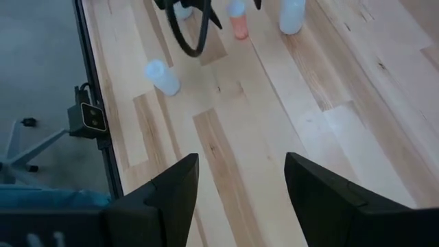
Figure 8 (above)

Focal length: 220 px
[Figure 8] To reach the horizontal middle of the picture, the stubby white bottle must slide left.
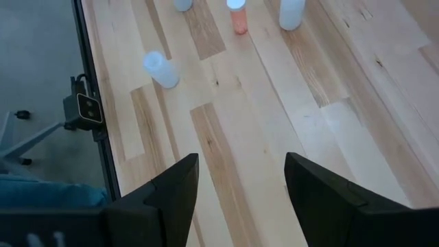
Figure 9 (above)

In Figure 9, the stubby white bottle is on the right.
